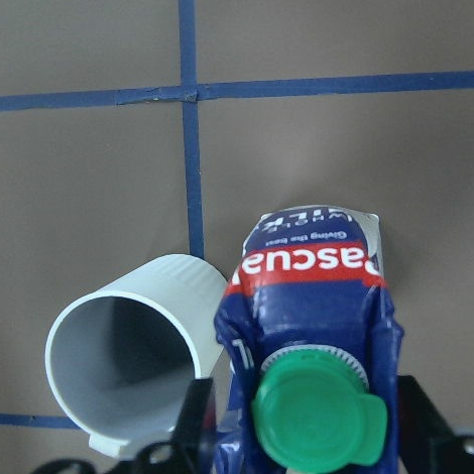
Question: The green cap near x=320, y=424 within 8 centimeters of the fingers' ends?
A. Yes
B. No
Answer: A. Yes

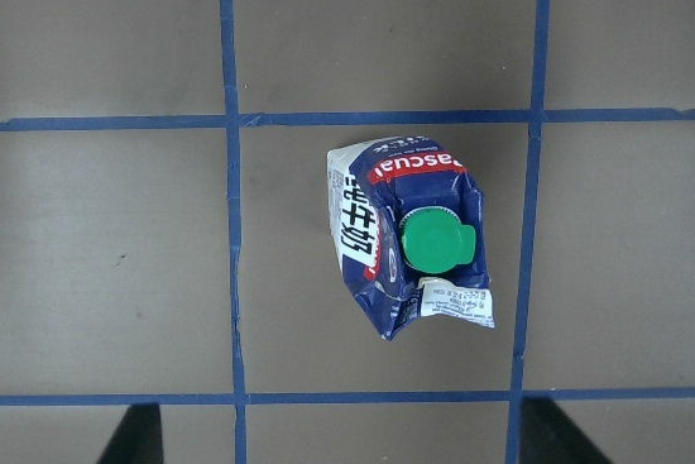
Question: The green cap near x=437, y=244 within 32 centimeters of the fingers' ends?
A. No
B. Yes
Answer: B. Yes

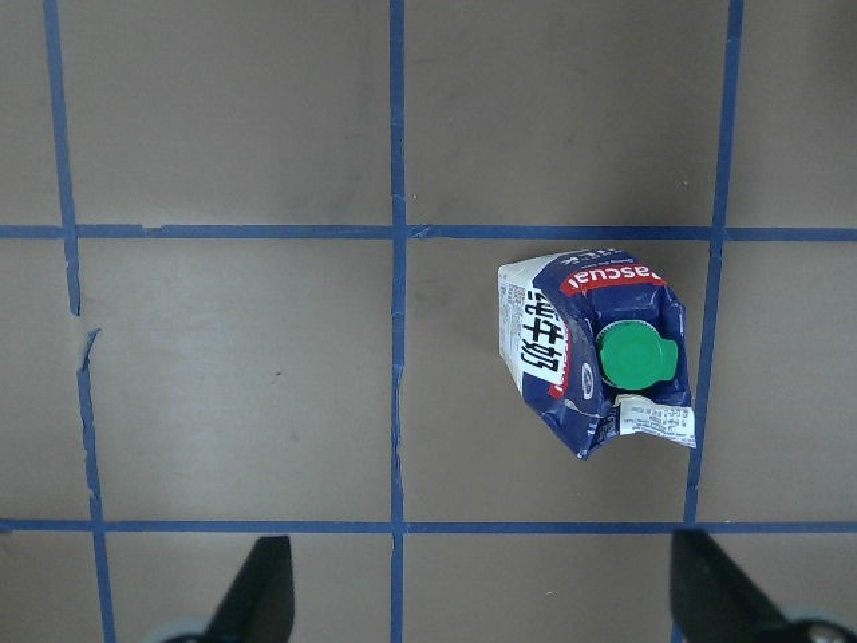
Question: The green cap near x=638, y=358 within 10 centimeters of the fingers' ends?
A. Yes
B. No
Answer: B. No

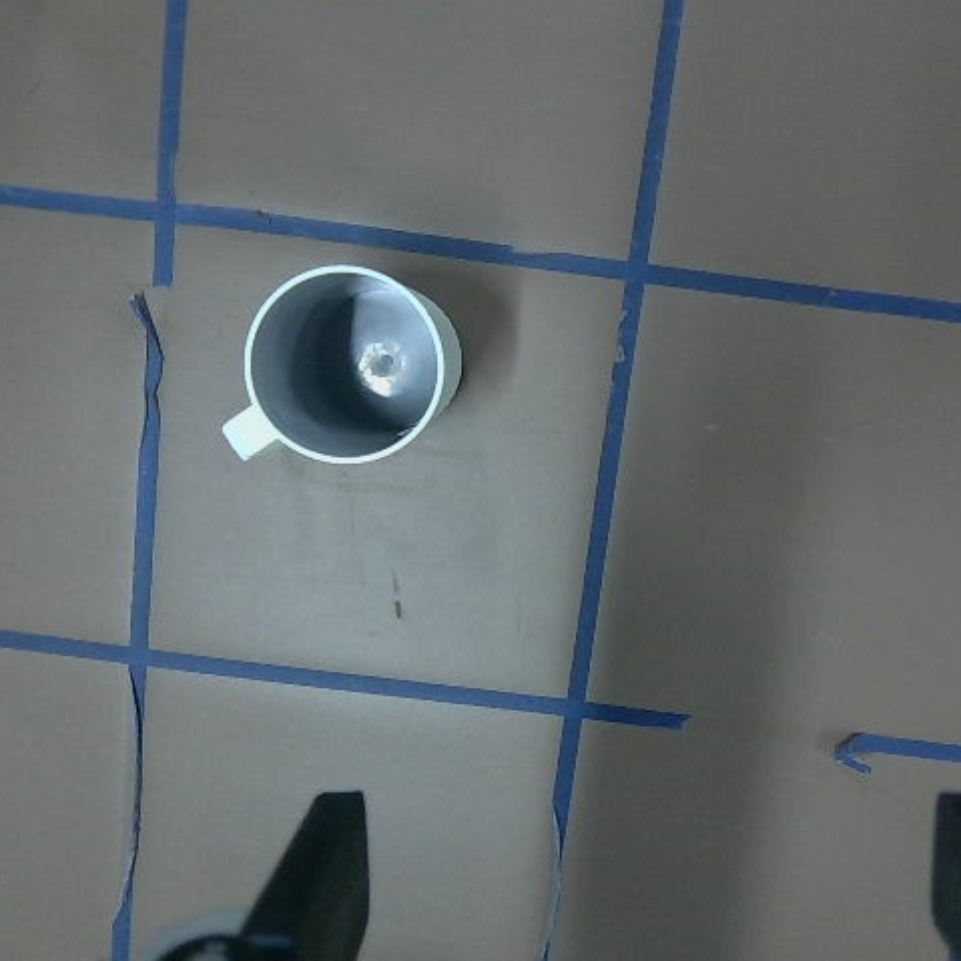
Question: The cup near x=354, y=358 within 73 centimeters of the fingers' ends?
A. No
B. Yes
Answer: B. Yes

